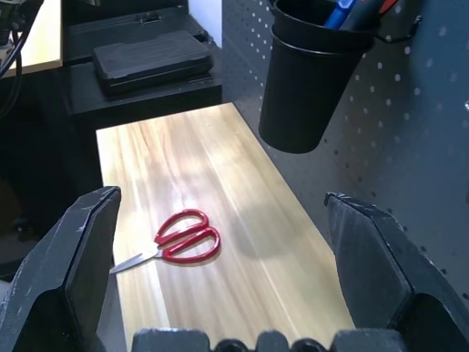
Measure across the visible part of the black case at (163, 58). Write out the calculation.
True size: about 34.3 cm
Opposite edges: (97, 72), (209, 50)
Size in the image = sqrt((209 - 97)^2 + (72 - 50)^2) = 114 px
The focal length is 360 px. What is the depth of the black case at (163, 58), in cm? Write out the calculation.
Distance from the camera = focal length * true size / size in the image = 360 * 34.3 / 114 = 108.3 cm
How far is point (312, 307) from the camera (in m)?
0.44
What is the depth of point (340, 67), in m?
0.27
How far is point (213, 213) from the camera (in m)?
0.55
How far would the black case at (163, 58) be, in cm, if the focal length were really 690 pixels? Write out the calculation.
Distance from the camera = focal length * true size / size in the image = 690 * 34.3 / 114 = 207.6 cm
